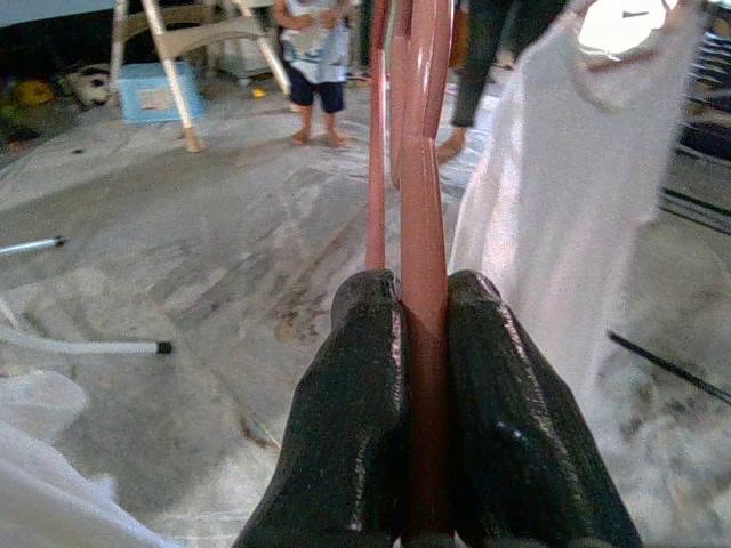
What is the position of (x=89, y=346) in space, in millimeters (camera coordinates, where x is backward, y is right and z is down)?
(-989, -591, 160)

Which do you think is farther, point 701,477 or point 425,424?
point 701,477

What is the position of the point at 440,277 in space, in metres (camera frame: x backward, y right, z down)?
(-0.082, 0.013, 0.001)

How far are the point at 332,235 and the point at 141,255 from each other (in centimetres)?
51.1

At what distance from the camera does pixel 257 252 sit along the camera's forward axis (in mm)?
1239

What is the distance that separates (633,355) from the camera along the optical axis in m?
1.063

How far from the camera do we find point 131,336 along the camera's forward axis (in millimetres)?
1025

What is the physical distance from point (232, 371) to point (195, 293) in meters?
0.256

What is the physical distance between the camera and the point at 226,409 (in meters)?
0.911

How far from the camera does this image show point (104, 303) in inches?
43.04

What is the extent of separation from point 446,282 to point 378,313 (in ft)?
0.056

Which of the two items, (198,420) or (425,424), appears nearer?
(425,424)

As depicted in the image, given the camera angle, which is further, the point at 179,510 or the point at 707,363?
the point at 707,363

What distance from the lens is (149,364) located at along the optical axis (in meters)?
0.973

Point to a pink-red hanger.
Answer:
[425, 172]

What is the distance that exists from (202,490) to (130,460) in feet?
0.492

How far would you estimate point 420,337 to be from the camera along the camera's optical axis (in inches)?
2.92

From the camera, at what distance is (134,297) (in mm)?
1109
